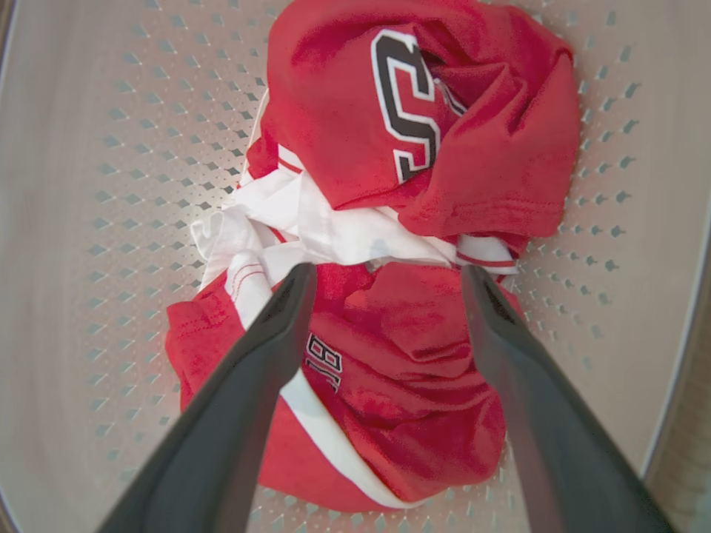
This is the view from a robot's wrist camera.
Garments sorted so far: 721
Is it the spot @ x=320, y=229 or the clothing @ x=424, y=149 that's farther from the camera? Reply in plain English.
Between the spot @ x=320, y=229 and the clothing @ x=424, y=149, the object deeper in the scene is the spot @ x=320, y=229.
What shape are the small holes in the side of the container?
The small holes are diamond-shaped.
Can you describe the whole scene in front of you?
I'm looking down into a pale, perforated basket with red and white clothing bunched up inside it. Some of the red fabric has black and white lettering or markings on it. The two dark fingers of my gripper are open above the clothes.
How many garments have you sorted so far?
I have sorted 721 garments so far.
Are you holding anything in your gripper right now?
No, my gripper's fingers are open with nothing held between them.
